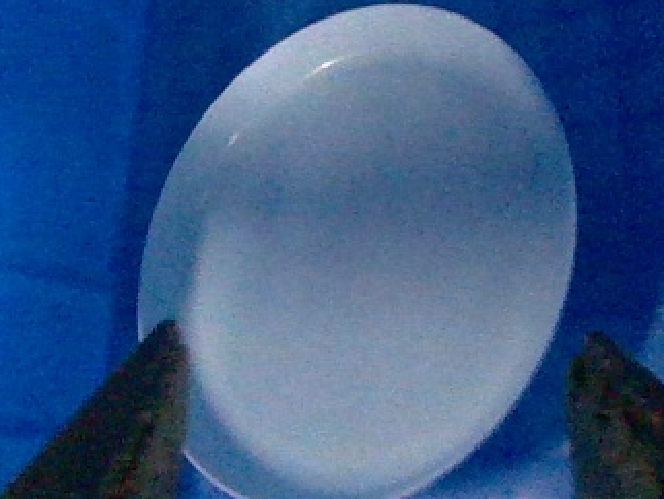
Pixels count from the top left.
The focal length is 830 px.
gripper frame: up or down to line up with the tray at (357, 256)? For pointing at the tray at (357, 256), the required vertical shift in the gripper's frame is down.
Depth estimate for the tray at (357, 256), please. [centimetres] Seen from the camera, the tray at (357, 256) lies at a depth of 32.1 cm.
